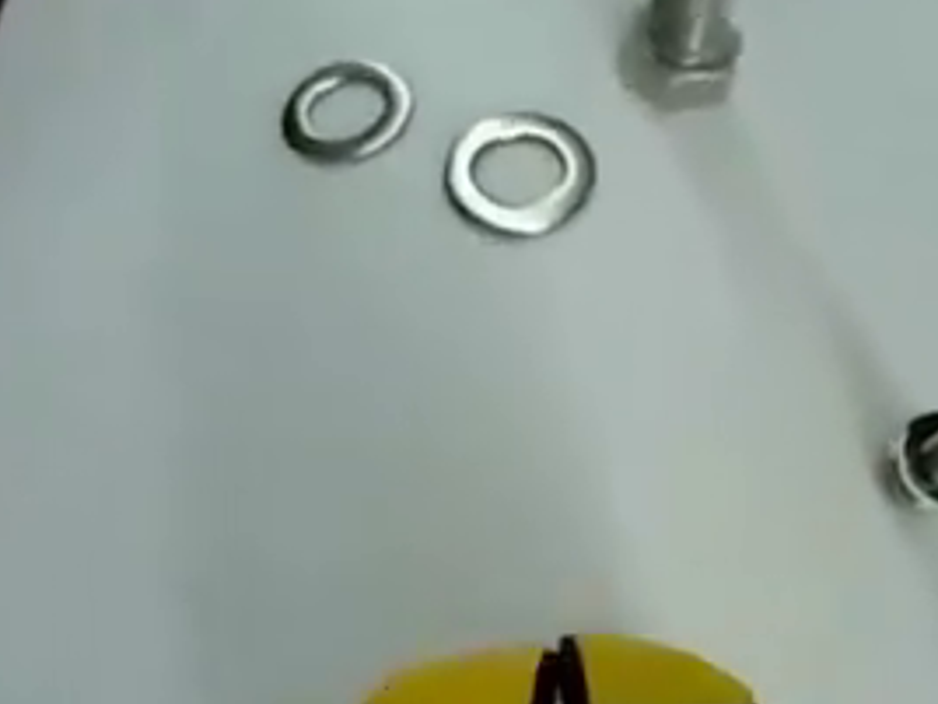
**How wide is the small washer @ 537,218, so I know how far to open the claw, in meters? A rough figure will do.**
Approx. 0.04 m

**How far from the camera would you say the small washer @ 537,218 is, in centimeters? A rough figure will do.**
Approx. 17 cm

